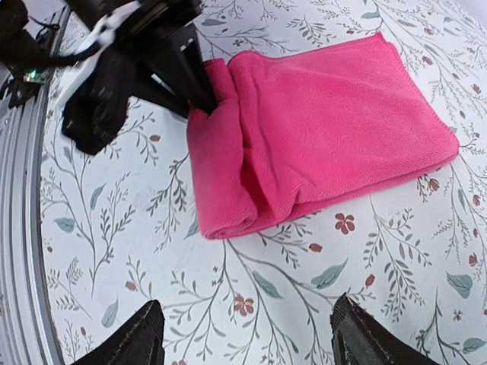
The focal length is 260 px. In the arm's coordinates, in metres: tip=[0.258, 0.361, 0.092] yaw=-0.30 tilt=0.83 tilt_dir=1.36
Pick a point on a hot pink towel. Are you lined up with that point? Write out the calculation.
Hot pink towel: pixel (312, 131)
Where the gripper would land if lowered straight down: (260, 298)
Error right in the picture ≈ 0.049 m
Error up in the picture ≈ 0.124 m
Picture right, in the arm's axes = (cos(yaw), sin(yaw)) = (cos(-0.30), sin(-0.30)) = (0.955, -0.296)
Picture up, in the arm's axes = (-sin(yaw), cos(yaw)) = (0.296, 0.955)
Move = error right × picture right + error up × picture up = 0.049 × (0.955, -0.296) + 0.124 × (0.296, 0.955) = (0.083, 0.104) m
New position = tip + move = (0.258, 0.361) + (0.083, 0.104) = (0.341, 0.465) m
Distance to move = √(0.083² + 0.104²) = 0.133 m
Lined up (within 0.02 m)? 0.133 ≥ 0.02, so no
